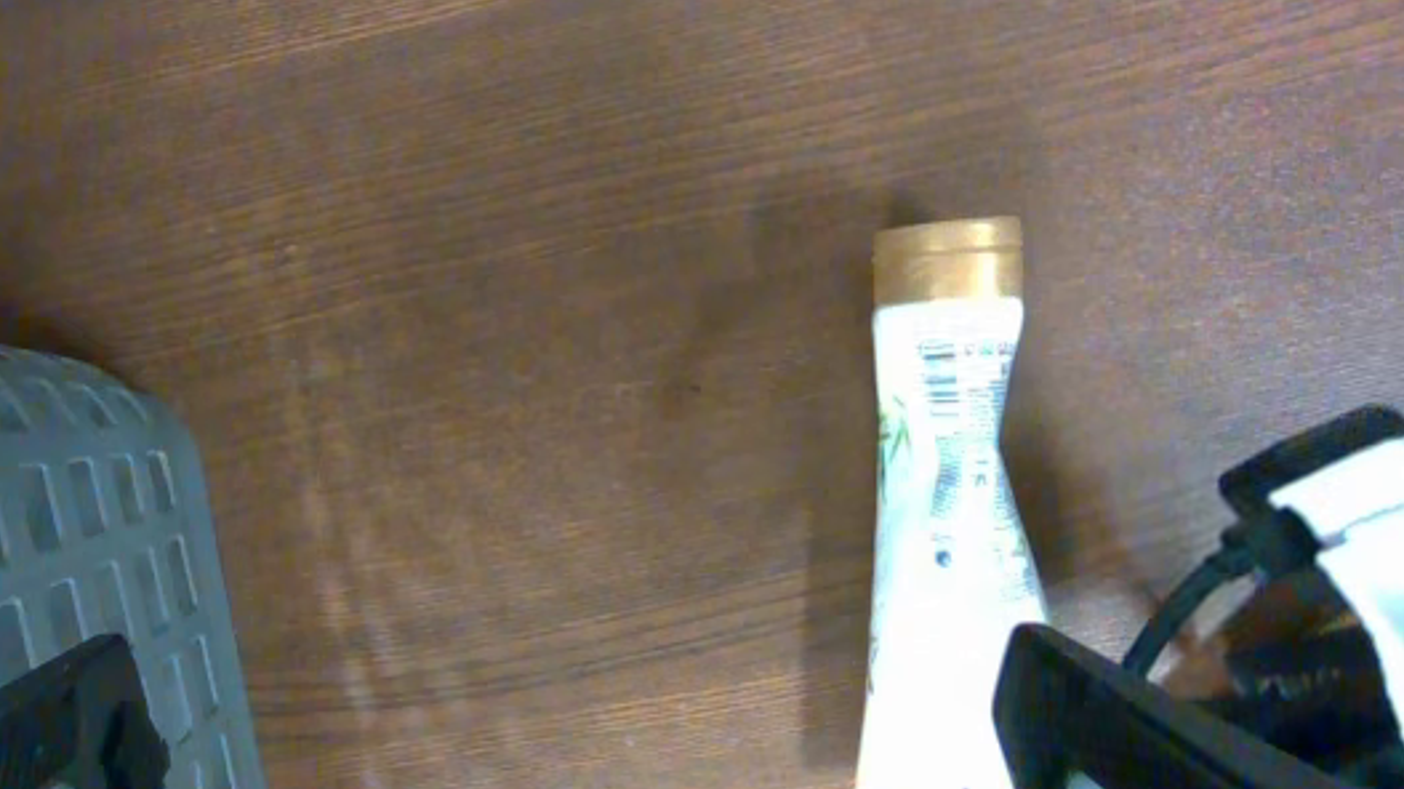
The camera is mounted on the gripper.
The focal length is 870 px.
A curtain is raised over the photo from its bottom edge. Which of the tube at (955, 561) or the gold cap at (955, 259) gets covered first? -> The tube.
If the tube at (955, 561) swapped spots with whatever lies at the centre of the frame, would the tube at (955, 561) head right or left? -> Left.
